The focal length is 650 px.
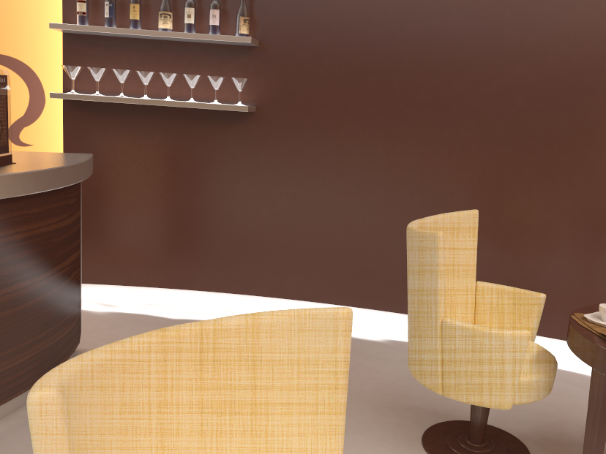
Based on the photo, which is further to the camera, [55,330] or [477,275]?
[477,275]

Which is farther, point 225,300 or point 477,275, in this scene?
point 225,300

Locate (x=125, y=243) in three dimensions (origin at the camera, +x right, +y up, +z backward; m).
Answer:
(-1.23, -0.11, -4.57)

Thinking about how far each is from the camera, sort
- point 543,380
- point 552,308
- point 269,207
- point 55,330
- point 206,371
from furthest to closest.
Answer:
1. point 269,207
2. point 552,308
3. point 55,330
4. point 543,380
5. point 206,371

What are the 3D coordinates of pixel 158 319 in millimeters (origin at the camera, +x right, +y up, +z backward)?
(-943, -603, -4290)

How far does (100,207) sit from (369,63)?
6.78 feet

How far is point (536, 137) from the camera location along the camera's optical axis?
3.90m

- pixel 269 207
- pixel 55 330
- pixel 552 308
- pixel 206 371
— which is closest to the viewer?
pixel 206 371

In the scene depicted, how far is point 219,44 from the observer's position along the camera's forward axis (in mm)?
4279

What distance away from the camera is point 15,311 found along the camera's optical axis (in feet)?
9.41

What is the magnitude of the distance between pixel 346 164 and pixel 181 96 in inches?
47.1

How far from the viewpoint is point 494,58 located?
12.8ft

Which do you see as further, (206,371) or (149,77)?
(149,77)

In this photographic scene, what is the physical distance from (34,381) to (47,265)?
54cm

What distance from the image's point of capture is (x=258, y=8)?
4207 millimetres

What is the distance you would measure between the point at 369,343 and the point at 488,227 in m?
1.05

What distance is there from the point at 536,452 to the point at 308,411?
1.83 m

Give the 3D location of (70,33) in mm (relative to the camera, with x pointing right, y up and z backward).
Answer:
(-1516, 1262, -4291)

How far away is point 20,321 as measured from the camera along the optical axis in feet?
9.55

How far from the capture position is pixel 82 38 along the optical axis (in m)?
4.30

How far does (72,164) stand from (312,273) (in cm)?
189

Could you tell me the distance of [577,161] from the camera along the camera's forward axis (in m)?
3.83

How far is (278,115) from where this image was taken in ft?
14.2
